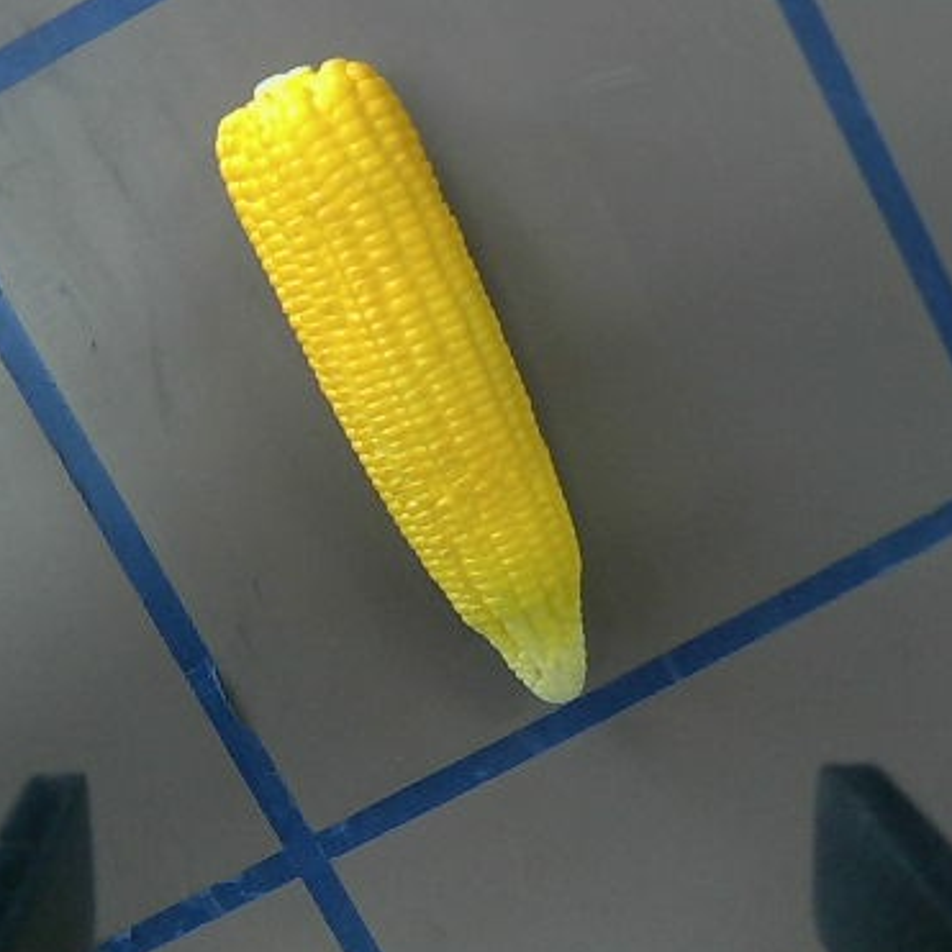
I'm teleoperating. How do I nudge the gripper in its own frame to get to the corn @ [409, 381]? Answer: Right 0.1 in, up 1.6 in, forward 5.6 in
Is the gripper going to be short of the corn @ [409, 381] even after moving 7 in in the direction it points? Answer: No
